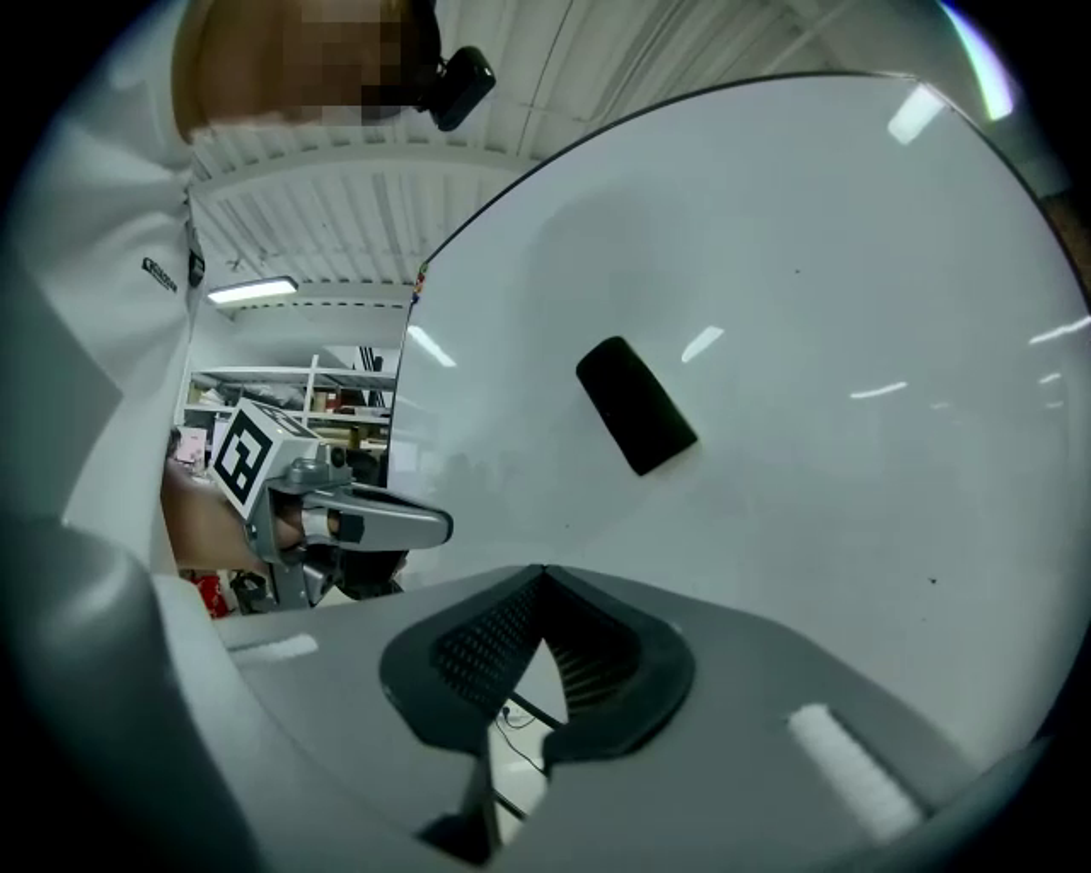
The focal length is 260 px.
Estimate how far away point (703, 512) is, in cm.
17.9
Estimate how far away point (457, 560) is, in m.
0.358
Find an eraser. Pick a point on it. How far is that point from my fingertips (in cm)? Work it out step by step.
Where the fingertips would meet: pixel (532, 556), depth ~ 10.7 cm
Eraser: pixel (633, 406), depth ~ 22.6 cm
Ahead = object depth - fingertip depth = 22.6 - 10.7 = 11.9 cm
Right of the fingertips ~ 8.5 cm
Down from the fingertips ~ -8.0 cm
Distance = sqrt(ahead**2 + right**2 + down**2) = sqrt(11.9**2 + 8.5**2 + (-8.0)**2) = 16.7 cm
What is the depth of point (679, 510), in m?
0.191
